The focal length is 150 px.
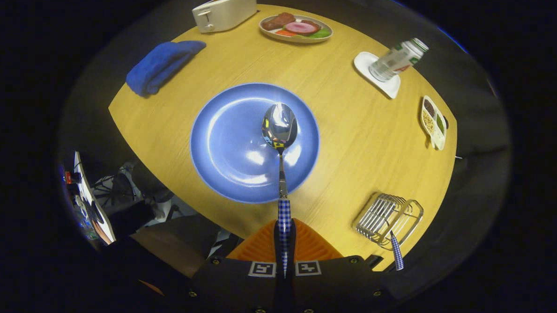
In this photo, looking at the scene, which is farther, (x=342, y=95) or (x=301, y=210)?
(x=342, y=95)

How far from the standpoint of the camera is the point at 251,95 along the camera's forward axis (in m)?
0.239

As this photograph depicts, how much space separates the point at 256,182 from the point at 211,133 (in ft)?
0.388

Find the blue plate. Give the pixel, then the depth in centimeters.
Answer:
(226,141), 23.9 centimeters

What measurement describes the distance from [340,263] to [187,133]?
297mm

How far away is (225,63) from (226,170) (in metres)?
0.263

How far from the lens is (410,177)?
256 mm

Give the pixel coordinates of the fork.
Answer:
(397, 252)

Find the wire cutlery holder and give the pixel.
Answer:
(388, 217)

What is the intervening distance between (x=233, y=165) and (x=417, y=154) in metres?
0.415

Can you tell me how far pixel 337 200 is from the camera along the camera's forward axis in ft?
0.808

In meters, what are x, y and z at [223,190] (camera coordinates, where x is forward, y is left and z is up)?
(0.212, 0.081, -0.056)

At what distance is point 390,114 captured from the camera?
271 mm

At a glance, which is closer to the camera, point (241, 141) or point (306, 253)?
point (306, 253)

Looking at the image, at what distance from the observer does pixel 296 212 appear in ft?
0.791

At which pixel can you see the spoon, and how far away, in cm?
[280,129], 18.8 cm

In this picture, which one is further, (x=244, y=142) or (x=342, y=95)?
(x=342, y=95)

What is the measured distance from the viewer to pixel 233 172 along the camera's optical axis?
0.235 metres

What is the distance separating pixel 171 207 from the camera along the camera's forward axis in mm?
943

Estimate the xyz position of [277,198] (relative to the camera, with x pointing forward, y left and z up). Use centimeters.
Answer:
(21.3, 0.2, -6.9)

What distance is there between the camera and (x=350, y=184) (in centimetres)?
25.0
